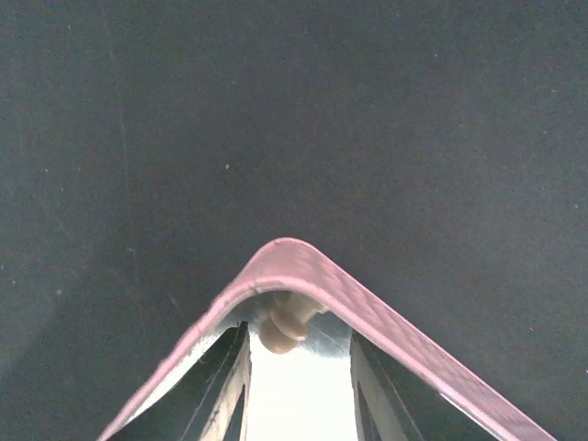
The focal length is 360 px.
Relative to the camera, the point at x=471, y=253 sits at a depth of four inches.
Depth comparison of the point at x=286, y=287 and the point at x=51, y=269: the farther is the point at x=51, y=269.
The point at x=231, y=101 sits four inches from the camera.
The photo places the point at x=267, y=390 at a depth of four inches.
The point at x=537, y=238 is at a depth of four inches.
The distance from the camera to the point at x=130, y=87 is four inches.
